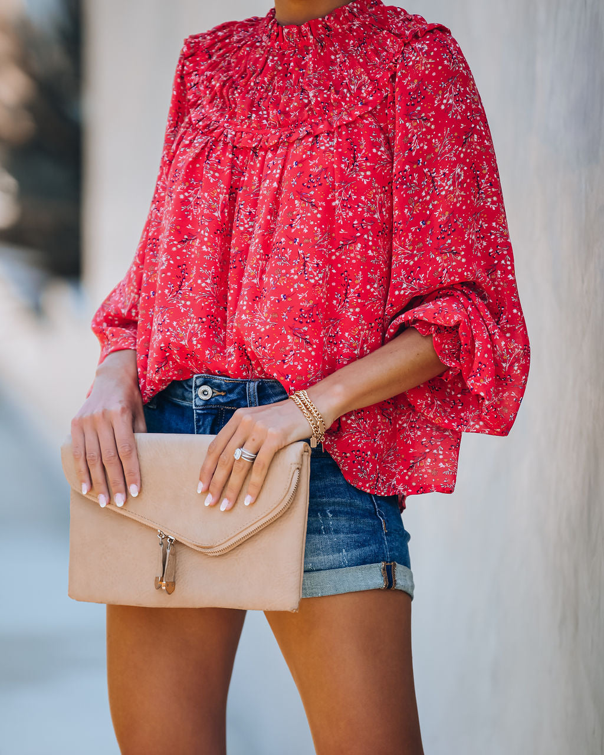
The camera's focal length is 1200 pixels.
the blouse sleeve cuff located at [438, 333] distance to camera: 1.39 metres
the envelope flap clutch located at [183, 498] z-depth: 1.38 metres
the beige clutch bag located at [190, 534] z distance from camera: 1.37 metres
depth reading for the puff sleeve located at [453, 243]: 1.38 metres
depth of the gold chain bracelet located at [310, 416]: 1.35 metres
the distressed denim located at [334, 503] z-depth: 1.41 metres
